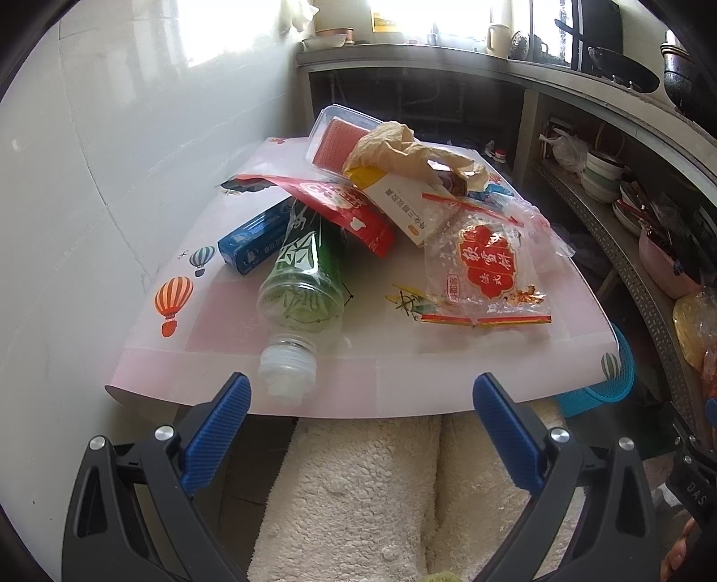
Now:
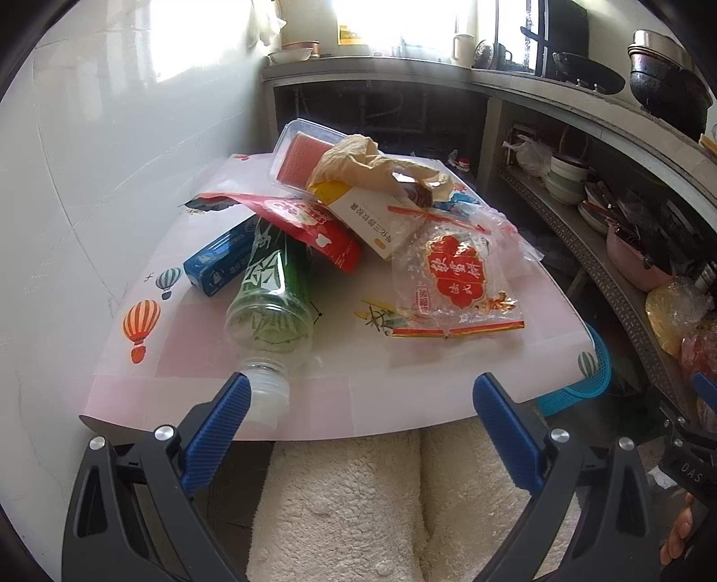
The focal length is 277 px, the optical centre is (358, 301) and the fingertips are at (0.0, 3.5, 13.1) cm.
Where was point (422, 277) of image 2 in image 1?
[453, 264]
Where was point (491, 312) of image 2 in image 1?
[520, 305]
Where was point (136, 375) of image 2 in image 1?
[166, 349]
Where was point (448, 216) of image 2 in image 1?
[482, 206]
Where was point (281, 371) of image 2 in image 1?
[310, 349]
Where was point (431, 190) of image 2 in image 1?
[466, 179]
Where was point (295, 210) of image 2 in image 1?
[331, 193]
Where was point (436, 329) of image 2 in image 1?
[464, 317]
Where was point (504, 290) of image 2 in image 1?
[534, 284]
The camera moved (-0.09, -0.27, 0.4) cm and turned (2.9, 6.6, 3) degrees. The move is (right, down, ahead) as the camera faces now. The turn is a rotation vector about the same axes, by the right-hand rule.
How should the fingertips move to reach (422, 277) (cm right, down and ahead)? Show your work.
Same point in image 1: (453, 264)
Lens distortion: small
Without the rotation = (453, 264) rotated by (-2.9, -6.6, -3) degrees = (417, 275)
Parallax in x = 417 - 422 = -5 px, too small to triangulate
Depth by eye: about 24.7 cm
Right of the camera: about 5.9 cm
Down from the camera: about -2.2 cm
Offset = (right, down, depth) - fingertips = (5.9, -2.2, 24.7) - (0.0, 3.5, 13.1) = (5.9, -5.7, 11.6) cm
If I closed now, would that point be between the fingertips? no
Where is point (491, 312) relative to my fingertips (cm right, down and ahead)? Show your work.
Same point in image 1: (520, 305)
Lens distortion: too large to triangulate
Depth by eye: about 24.0 cm
Right of the camera: about 12.7 cm
Down from the camera: about 1.1 cm
Offset = (right, down, depth) - fingertips = (12.7, 1.1, 24.0) - (0.0, 3.5, 13.1) = (12.7, -2.4, 10.9) cm
If I closed now, would that point be between the fingertips? no
